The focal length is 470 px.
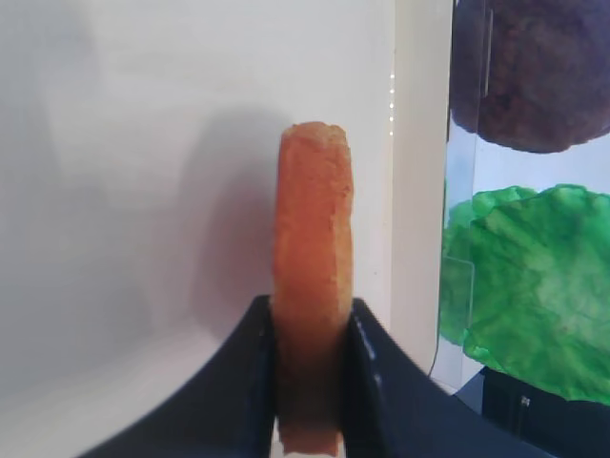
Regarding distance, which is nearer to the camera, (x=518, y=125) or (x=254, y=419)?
(x=254, y=419)

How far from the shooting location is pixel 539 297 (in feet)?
0.831

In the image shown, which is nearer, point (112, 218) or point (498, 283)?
point (112, 218)

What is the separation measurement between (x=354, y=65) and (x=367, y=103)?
0.060 feet

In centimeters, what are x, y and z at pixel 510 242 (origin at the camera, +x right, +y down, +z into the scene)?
(11.0, 1.9, 25.4)

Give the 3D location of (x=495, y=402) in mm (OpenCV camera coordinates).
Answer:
(174, 179, 433)

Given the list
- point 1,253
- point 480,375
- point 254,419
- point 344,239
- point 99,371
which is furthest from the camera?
point 480,375

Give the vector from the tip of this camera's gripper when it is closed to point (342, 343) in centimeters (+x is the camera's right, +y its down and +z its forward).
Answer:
(0.7, 0.1, -2.2)

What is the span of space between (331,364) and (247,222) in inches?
3.25

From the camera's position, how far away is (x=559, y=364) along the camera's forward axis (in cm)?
25.5

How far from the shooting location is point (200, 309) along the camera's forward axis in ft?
0.543

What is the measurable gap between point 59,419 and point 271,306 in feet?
0.269

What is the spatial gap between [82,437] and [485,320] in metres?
0.220

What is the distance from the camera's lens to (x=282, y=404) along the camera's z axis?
0.336 feet

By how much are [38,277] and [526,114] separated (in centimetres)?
20.0

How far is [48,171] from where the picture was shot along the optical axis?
0.124 m

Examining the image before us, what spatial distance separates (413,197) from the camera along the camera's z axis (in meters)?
0.228

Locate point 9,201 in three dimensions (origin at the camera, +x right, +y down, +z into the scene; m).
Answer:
(-0.075, -0.002, 0.119)

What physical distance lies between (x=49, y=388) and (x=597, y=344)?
0.247 metres

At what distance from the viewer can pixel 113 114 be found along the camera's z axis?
0.433 feet

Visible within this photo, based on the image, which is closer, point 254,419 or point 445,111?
point 254,419

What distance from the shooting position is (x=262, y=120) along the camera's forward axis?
16.7 centimetres

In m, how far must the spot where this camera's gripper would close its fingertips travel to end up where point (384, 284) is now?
0.128

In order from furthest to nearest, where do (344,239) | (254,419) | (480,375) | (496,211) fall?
(480,375), (496,211), (344,239), (254,419)

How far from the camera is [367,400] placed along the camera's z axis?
3.29 inches

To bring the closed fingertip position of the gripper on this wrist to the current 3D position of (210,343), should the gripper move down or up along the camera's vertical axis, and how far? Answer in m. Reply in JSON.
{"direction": "down", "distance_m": 0.022}

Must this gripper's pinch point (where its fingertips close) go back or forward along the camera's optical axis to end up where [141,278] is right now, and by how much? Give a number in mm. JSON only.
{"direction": "forward", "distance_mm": 27}
